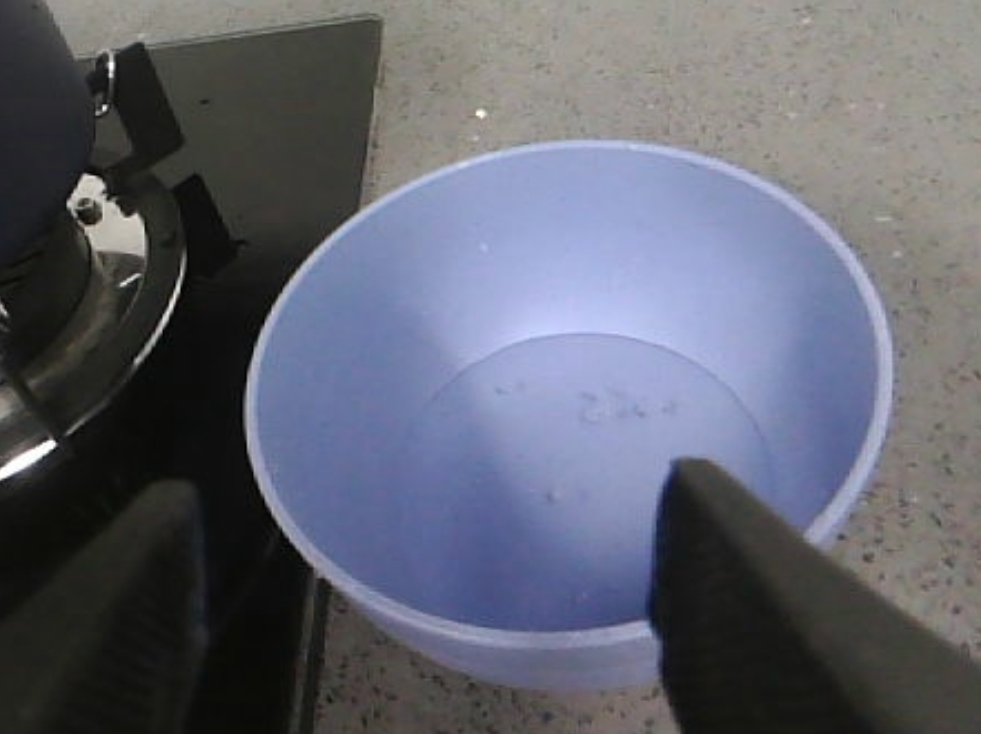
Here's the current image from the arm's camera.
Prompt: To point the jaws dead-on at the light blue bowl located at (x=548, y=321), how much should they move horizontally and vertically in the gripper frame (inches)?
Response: 1.5 right; 2.7 down

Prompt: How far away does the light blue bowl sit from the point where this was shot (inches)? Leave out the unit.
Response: 13.3

